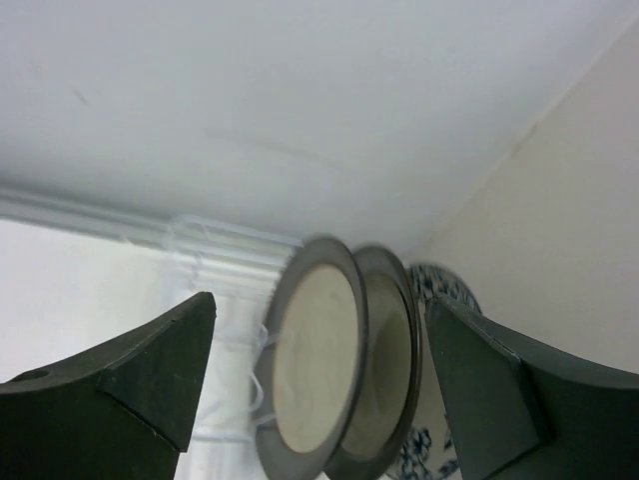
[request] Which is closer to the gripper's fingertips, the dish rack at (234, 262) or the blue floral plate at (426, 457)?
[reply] The blue floral plate.
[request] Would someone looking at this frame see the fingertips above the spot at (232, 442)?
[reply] Yes.
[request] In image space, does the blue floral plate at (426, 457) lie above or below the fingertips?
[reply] Below.
